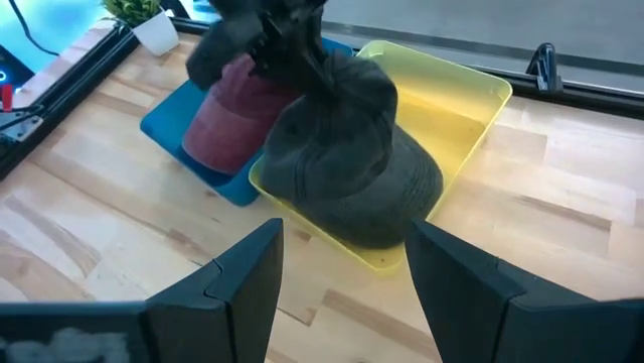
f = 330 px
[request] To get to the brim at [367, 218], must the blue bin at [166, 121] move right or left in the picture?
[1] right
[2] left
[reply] 1
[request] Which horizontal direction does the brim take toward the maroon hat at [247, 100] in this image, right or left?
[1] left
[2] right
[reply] 1
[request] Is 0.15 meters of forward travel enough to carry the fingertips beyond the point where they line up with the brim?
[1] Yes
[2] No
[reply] 2
